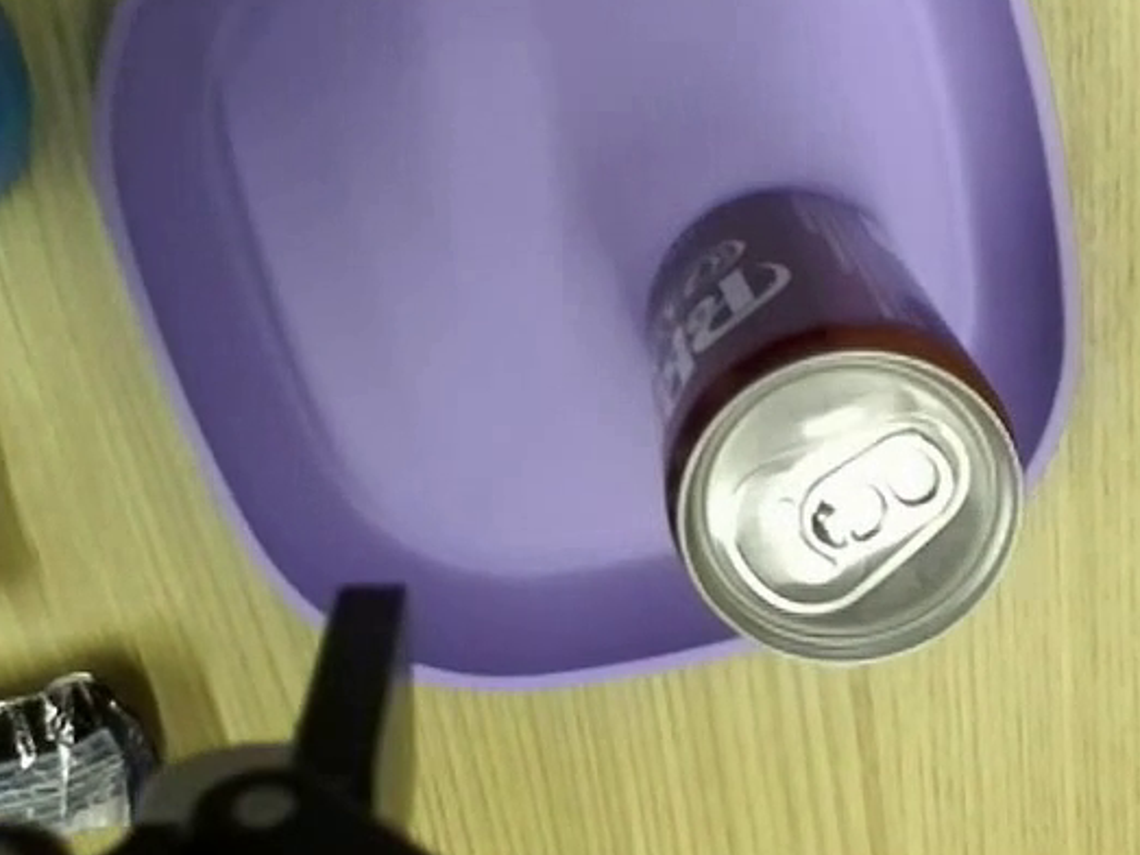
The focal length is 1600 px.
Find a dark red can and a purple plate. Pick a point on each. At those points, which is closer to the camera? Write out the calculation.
Dark red can: pixel (833, 428), depth ≈ 23.9 cm
Purple plate: pixel (471, 236), depth ≈ 34.7 cm
Depths: 23.9 < 34.7
Closer to the camera: dark red can
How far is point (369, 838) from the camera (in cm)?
11.3
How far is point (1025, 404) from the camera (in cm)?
34.2
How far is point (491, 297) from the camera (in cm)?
35.2
